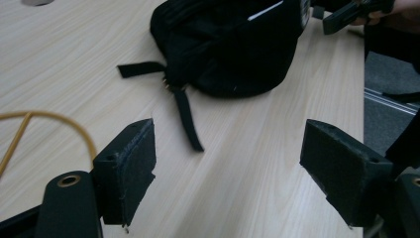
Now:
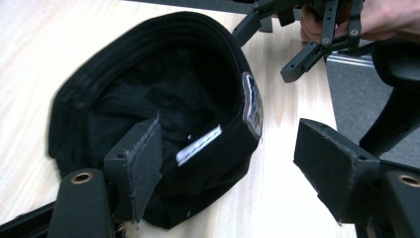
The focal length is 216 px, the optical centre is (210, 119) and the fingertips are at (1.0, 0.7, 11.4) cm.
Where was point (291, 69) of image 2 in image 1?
[331, 19]
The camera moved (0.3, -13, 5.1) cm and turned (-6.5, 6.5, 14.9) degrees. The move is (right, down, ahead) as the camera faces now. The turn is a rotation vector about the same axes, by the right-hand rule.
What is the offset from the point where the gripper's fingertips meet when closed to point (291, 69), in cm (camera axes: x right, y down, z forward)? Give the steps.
Same point in image 1: (331, 19)
Lens distortion: small
With the camera's turn undone = (331, 19) rotated by (6.5, -6.5, -14.9) degrees = (275, -32)
Disparity in y = -32 - 69 = -101 px
Pixels from centre = -32 - 119 = -151 px
Depth = (focal length · move down - pixels from centre · move ahead) / disparity = (216 · (-13) - (-151) · 5.1) / (-101) = (-2808 - (-770.1)) / (-101) = -2037.9 / (-101) = 20.2 cm
Right of the camera = (x - centre x) · depth / focal length = (291 - 210) · 20.2 / 216 = 7.6 cm
Down from the camera = (y - centre y) · depth / focal length = (69 - 119) · 20.2 / 216 = -4.7 cm
From the fingertips = (right, down, depth) - fingertips = (7.6, -4.7, 20.2) - (1.0, 0.7, 11.4) = (6.6, -5.4, 8.8) cm
Would the fingertips close on that exact spot? no
